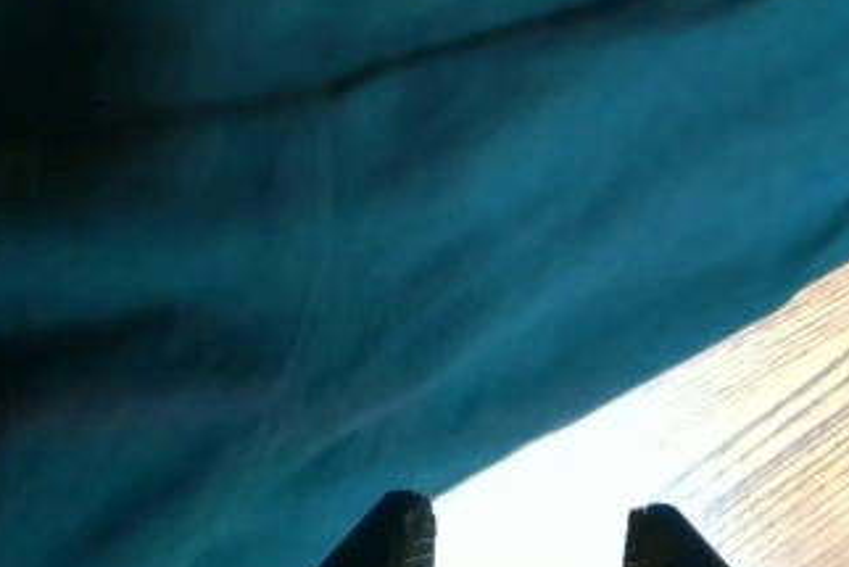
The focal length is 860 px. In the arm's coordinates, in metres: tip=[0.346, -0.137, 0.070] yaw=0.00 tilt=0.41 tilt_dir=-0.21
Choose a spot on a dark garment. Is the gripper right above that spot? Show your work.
Dark garment: at (220, 201)
Going straight down, the gripper lands at: (380, 245)
Gap right in the picture ≈ -0.024 m
Gap up in the picture ≈ 0.014 m
Picture right, in the arm's axes = (cos(yaw), sin(yaw)) = (cos(0.00), sin(0.00)) = (1.000, 0.000)
Picture up, in the arm's axes = (-sin(yaw), cos(yaw)) = (0.000, 1.000)
Move = gap right × picture right + gap up × picture up = -0.024 × (1.000, 0.000) + 0.014 × (0.000, 1.000) = (-0.024, 0.014) m
Target = tip + move = (0.346, -0.137) + (-0.024, 0.014) = (0.322, -0.123) m
Distance to move = √((-0.024)² + 0.014²) = 0.028 m
Lined up (within 0.02 m)? 0.028 ≥ 0.02, so no
